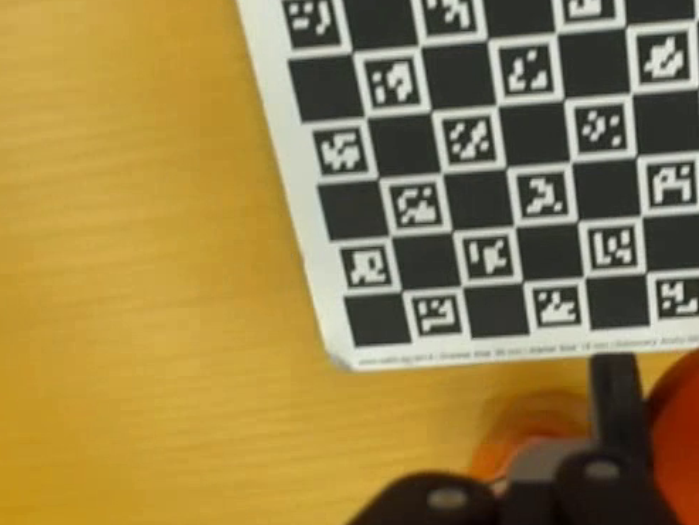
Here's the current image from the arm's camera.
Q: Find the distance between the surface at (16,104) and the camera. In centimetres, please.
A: 35.8 cm
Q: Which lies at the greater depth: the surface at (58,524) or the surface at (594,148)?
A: the surface at (58,524)
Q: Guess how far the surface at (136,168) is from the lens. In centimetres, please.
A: 35.8 cm
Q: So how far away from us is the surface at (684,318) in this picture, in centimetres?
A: 32.6 cm
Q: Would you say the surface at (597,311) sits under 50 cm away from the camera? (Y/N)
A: Y
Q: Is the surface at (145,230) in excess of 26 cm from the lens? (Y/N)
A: Y
